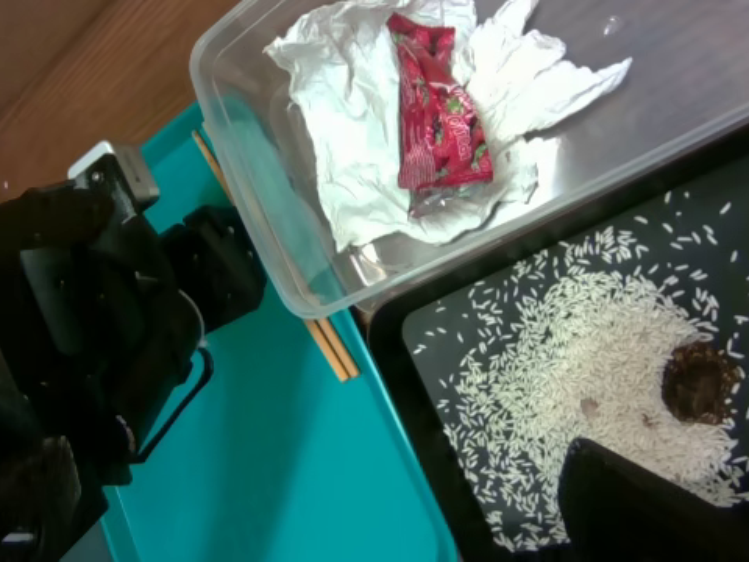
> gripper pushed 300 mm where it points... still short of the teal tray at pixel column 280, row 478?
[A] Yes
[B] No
B
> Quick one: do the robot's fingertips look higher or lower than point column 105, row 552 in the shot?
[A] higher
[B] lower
A
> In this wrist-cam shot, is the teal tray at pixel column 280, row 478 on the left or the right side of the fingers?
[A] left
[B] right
A
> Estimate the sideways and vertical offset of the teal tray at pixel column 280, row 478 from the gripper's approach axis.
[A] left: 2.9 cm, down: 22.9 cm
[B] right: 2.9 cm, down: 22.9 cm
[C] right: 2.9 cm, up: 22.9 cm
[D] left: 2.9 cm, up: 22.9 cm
A
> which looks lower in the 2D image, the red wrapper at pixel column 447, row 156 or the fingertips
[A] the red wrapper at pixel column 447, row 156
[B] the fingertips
B
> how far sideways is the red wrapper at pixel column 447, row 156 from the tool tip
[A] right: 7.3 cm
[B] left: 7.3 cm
A
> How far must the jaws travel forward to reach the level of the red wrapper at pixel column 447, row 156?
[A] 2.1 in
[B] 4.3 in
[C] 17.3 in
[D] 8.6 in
D
